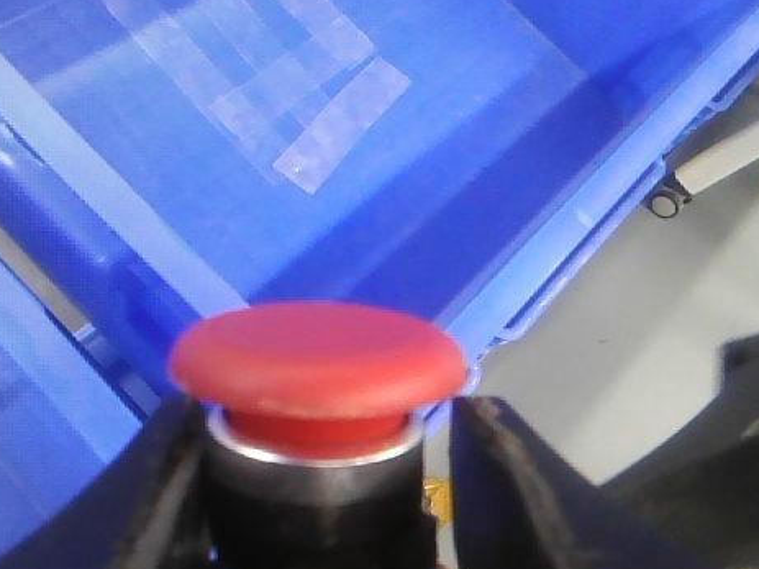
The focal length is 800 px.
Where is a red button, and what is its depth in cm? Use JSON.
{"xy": [317, 379], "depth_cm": 8.3}
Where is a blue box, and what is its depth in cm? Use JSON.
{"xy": [218, 112], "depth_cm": 49.6}
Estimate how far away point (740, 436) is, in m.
0.18
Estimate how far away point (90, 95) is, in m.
0.47
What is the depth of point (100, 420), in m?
0.24
